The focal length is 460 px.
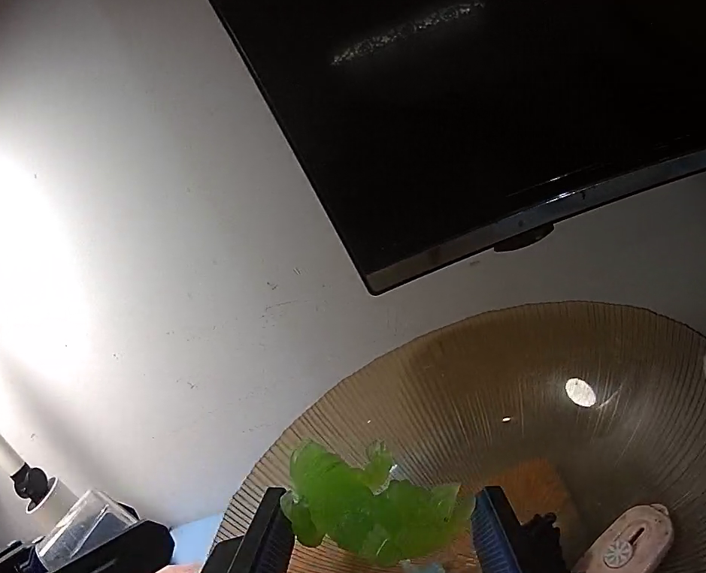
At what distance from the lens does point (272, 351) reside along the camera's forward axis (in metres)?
0.315

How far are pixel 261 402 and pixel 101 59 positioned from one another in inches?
10.83

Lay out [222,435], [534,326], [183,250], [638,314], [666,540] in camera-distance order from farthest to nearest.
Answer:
[222,435]
[183,250]
[534,326]
[638,314]
[666,540]

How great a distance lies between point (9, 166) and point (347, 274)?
0.908 ft

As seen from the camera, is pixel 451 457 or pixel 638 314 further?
pixel 451 457

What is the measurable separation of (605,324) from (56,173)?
368 millimetres

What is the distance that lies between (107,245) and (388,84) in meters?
0.237

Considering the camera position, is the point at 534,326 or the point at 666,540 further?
the point at 534,326

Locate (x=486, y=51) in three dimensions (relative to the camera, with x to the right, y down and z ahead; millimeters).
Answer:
(44, -85, 143)

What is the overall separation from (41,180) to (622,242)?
0.403 meters

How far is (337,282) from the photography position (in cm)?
29.4

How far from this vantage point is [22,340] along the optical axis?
12.95 inches

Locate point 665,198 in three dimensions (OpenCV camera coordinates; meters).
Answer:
(0.200, -0.068, 0.251)

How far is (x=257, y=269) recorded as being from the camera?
295 millimetres

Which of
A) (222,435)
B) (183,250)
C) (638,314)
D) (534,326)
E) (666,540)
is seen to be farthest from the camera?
(222,435)

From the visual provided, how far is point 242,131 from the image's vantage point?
265 millimetres

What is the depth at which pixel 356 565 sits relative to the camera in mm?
233

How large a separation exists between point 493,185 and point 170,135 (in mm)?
206

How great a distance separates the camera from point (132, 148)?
0.889 ft

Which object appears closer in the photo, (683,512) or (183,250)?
(683,512)

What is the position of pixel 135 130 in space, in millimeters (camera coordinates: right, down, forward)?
(-139, -107, 267)

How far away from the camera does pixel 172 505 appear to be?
14.95 inches

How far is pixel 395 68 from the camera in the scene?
0.149 m
